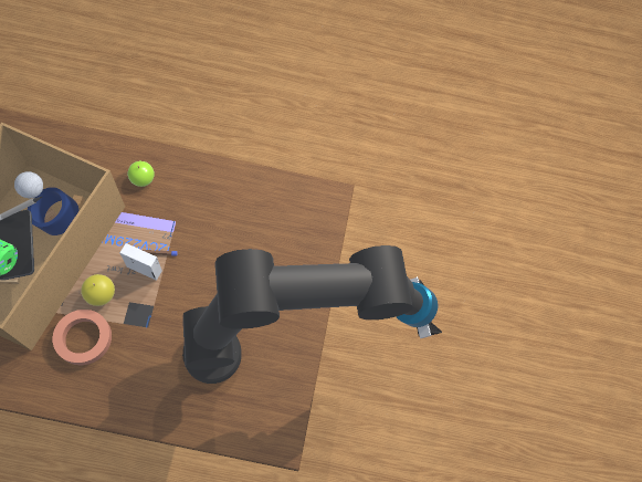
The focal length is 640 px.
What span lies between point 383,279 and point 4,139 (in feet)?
2.99

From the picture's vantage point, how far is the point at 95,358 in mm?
1342

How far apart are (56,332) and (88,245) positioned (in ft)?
0.64

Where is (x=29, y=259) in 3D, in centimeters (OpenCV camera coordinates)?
(-61.0, 3.8, 133.8)

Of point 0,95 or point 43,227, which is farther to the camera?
point 0,95

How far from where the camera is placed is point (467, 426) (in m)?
2.19

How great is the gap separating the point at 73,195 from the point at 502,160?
1.77 metres

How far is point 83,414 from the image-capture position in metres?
1.31

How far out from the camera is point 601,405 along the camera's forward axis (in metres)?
2.26

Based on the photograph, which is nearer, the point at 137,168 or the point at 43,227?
the point at 43,227

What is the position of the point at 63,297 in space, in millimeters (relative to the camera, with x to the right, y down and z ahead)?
(-561, 124, 1392)

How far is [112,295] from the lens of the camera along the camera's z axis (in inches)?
54.33

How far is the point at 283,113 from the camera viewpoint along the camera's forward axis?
2.63 m

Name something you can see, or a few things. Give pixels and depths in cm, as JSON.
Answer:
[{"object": "box", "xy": [140, 261], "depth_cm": 136.3}, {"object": "phone", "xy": [19, 238], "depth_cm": 135.7}]

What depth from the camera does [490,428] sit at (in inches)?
86.37

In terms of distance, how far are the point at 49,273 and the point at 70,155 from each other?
0.26 metres

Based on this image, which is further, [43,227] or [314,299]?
[43,227]

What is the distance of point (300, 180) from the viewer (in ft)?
5.17
